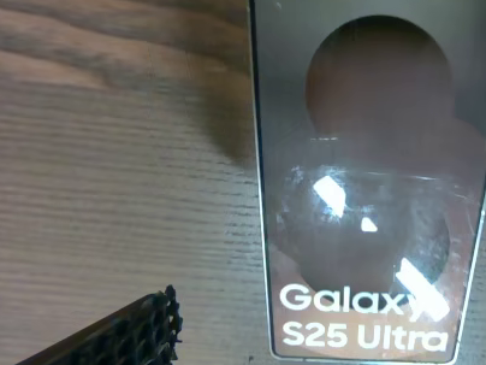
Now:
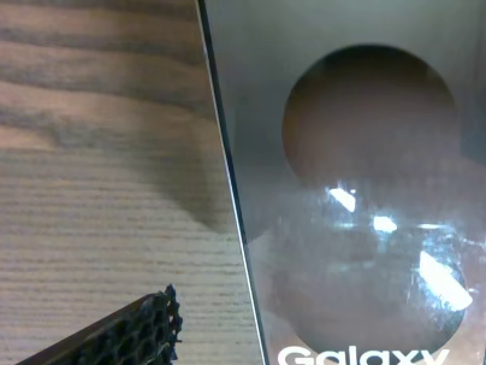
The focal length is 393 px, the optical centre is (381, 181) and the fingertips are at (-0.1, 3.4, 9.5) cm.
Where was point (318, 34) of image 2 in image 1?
[344, 5]
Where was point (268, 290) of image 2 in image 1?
[277, 230]
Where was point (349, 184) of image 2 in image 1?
[357, 136]
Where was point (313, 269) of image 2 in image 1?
[318, 212]
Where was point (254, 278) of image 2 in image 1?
[266, 220]
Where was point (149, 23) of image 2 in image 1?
out of view
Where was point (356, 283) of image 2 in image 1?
[355, 227]
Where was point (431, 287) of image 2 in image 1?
[420, 234]
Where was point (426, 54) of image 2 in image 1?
[430, 29]
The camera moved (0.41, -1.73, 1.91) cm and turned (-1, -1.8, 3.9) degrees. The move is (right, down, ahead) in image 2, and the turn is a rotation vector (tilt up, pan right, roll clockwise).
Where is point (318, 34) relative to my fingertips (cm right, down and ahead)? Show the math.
In image 1: (344, 5)
Lens distortion: small
With the camera's turn undone = (344, 5) rotated by (1, 1.8, -3.9) degrees = (344, 0)
Disparity in y = 0 - 34 = -34 px
Pixels from centre = 0 - 181 = -181 px
Depth = (focal length * move down - pixels from centre * move ahead) / disparity = (393 * (-1.73) - (-181) * 1.91) / (-34) = (-679.89 - (-345.71)) / (-34) = -334.18 / (-34) = 9.8 cm
Right of the camera = (x - centre x) * depth / focal length = (318 - 381) * 9.8 / 393 = -1.6 cm
Down from the camera = (y - centre y) * depth / focal length = (34 - 181) * 9.8 / 393 = -3.7 cm
Offset = (right, down, depth) - fingertips = (-1.6, -3.7, 9.8) - (-0.1, 3.4, 9.5) = (-1.5, -7.1, 0.3) cm
Between the fingers? no
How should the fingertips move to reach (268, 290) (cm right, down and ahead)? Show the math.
In image 1: (277, 230)
Lens distortion: small
With the camera's turn undone = (277, 230) rotated by (1, 1.8, -3.9) degrees = (294, 229)
Disparity in y = 229 - 290 = -61 px
Pixels from centre = 229 - 181 = 48 px
Depth = (focal length * move down - pixels from centre * move ahead) / disparity = (393 * (-1.73) - 48 * 1.91) / (-61) = (-679.89 - 91.68) / (-61) = -771.57 / (-61) = 12.6 cm
Right of the camera = (x - centre x) * depth / focal length = (268 - 381) * 12.6 / 393 = -3.6 cm
Down from the camera = (y - centre y) * depth / focal length = (290 - 181) * 12.6 / 393 = 3.5 cm
Offset = (right, down, depth) - fingertips = (-3.6, 3.5, 12.6) - (-0.1, 3.4, 9.5) = (-3.5, 0.1, 3.1) cm
Between the fingers? no
